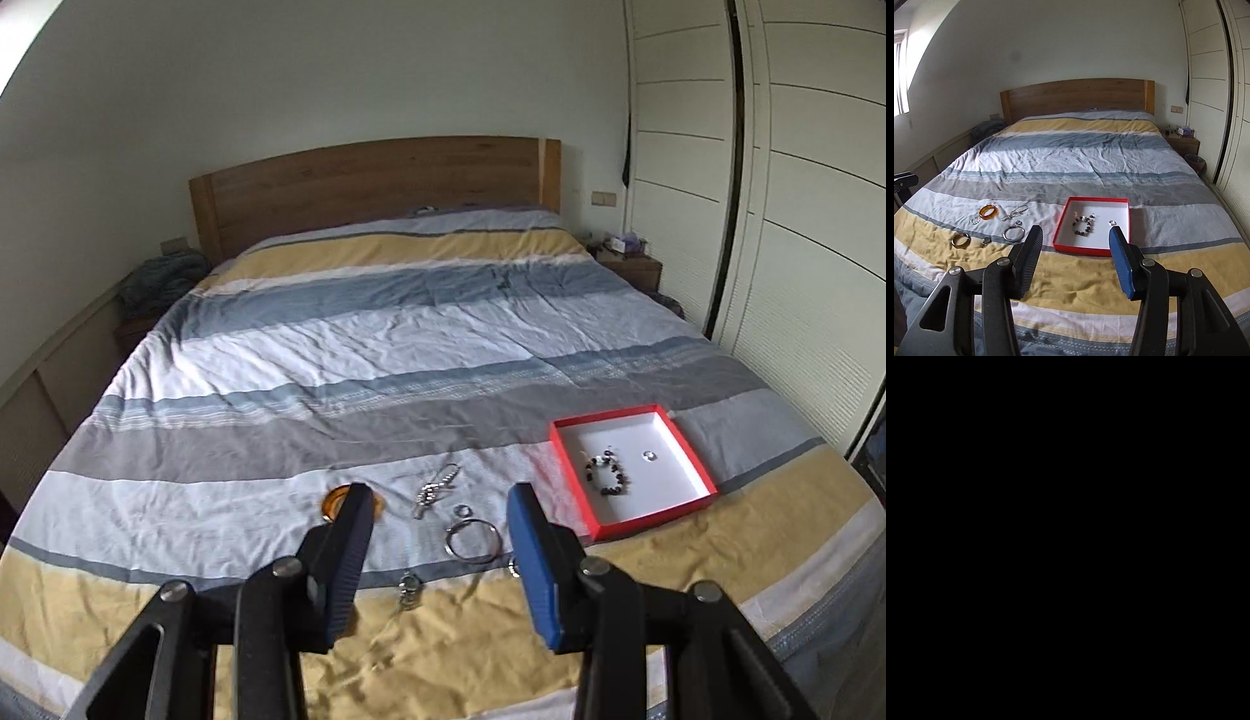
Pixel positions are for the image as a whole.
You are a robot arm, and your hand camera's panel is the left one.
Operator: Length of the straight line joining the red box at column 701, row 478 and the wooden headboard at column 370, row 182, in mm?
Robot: 1749 mm
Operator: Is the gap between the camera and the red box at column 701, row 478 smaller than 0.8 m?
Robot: yes
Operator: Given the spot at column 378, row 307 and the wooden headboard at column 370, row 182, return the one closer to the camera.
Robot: the spot at column 378, row 307
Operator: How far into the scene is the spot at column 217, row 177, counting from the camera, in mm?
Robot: 1528 mm
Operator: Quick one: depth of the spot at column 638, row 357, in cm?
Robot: 82.5 cm
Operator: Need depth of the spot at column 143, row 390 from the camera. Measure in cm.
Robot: 74.7 cm
